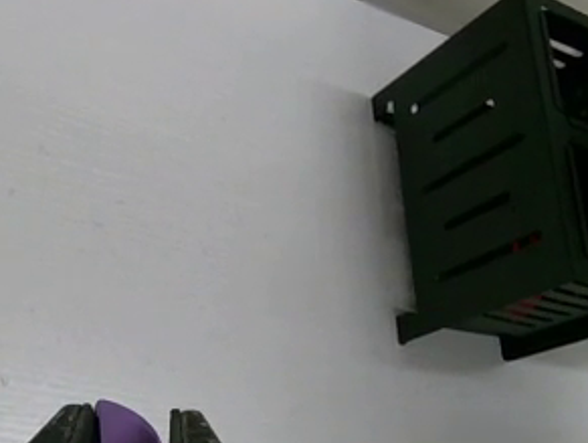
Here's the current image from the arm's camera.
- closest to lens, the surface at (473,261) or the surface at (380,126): surface at (473,261)
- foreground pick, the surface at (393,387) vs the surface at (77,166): surface at (77,166)
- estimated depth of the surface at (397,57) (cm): 64.8
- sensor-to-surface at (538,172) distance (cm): 47.5
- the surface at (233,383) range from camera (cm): 44.1
